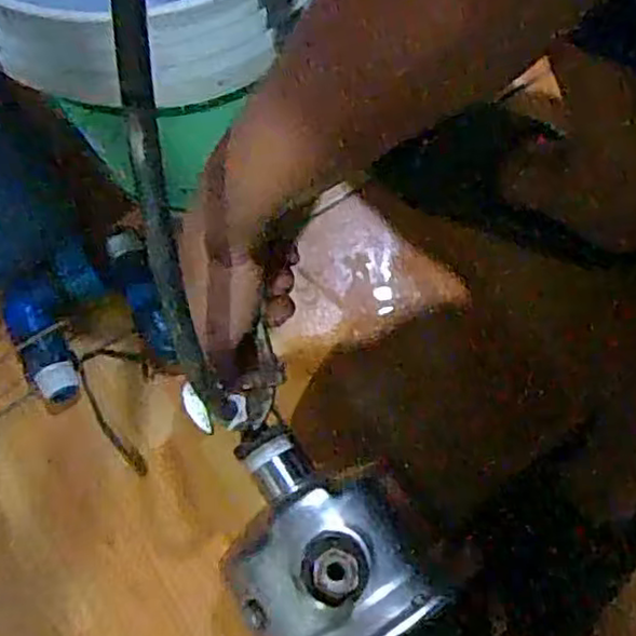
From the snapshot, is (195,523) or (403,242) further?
(403,242)

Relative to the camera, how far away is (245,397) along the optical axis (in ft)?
1.528

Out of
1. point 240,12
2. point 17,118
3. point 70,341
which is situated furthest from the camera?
point 70,341

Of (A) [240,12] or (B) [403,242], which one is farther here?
(B) [403,242]

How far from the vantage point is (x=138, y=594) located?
60.7 centimetres

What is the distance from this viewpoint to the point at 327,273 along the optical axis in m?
0.676

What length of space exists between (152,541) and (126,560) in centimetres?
2.7

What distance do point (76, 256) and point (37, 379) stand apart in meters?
0.112

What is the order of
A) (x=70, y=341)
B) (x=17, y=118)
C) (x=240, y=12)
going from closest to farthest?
(x=240, y=12)
(x=17, y=118)
(x=70, y=341)

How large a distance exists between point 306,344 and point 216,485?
145mm

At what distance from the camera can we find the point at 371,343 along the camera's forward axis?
0.659 metres

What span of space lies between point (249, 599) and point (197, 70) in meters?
0.330

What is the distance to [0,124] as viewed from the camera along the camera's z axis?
584mm

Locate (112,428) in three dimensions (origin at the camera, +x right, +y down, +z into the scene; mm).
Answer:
(-181, 97, 644)

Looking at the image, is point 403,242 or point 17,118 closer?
point 17,118

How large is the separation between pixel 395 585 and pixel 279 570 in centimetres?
7.5

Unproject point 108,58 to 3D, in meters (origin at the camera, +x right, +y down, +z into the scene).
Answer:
(-0.117, -0.145, 0.410)

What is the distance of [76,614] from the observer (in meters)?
0.606

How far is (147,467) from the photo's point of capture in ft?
2.091

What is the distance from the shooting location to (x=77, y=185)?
0.628 meters

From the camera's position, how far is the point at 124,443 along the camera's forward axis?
0.643 meters

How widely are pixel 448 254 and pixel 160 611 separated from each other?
15.74 inches

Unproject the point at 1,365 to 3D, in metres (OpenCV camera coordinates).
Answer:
(-0.277, 0.042, 0.638)
